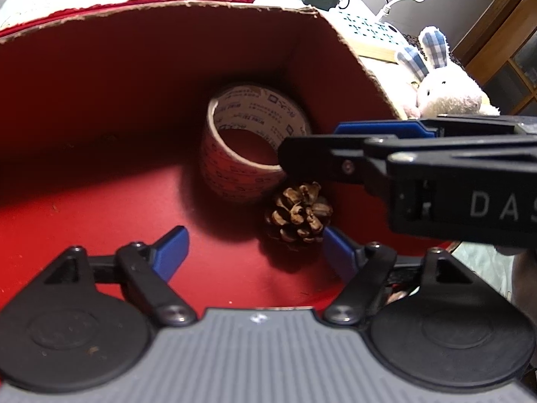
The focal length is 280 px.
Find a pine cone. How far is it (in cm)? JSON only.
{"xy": [297, 217], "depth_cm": 19.4}
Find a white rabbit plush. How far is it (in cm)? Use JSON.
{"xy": [446, 91], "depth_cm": 23.3}
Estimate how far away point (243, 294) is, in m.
0.192
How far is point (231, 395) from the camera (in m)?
0.035
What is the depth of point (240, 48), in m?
0.196
